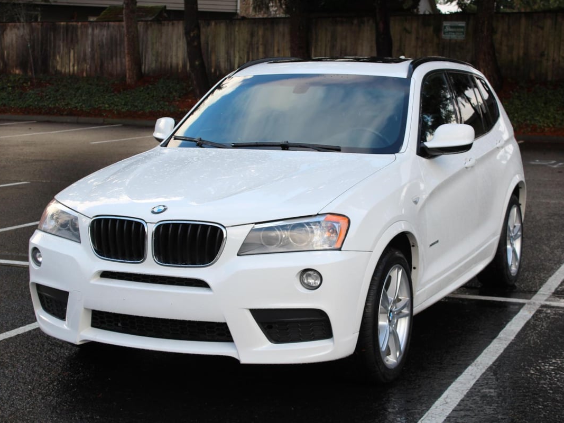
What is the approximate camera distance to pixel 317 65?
6.22m

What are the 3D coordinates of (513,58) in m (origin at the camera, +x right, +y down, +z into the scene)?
(6.83, -4.50, 26.09)

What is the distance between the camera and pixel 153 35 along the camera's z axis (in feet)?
100

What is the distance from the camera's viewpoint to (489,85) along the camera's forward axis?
24.5ft

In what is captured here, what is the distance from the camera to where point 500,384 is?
4.82 metres

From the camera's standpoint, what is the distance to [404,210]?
16.0ft

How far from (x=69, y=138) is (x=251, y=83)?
49.1 feet

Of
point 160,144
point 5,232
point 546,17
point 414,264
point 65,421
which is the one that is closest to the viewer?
point 65,421

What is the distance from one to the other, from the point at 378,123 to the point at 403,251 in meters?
0.95

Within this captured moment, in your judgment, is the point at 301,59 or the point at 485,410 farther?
the point at 301,59

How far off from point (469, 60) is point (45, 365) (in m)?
23.4

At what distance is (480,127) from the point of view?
6709 millimetres

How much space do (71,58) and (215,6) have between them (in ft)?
34.0

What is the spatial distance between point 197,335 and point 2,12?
35.2 meters

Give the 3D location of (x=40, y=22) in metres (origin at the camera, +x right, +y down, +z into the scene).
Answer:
(-8.71, -6.81, 32.08)

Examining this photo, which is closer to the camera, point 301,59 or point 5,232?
point 301,59

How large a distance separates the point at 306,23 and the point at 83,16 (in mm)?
15845

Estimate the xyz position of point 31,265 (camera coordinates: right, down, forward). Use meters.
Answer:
(-1.37, 0.30, 4.87)

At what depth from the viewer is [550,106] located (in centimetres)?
2326

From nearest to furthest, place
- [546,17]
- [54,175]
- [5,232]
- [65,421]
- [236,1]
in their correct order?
1. [65,421]
2. [5,232]
3. [54,175]
4. [546,17]
5. [236,1]

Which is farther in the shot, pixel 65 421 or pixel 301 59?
pixel 301 59

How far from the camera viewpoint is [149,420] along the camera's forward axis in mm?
4297

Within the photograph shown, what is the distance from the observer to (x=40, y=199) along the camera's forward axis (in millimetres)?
11320
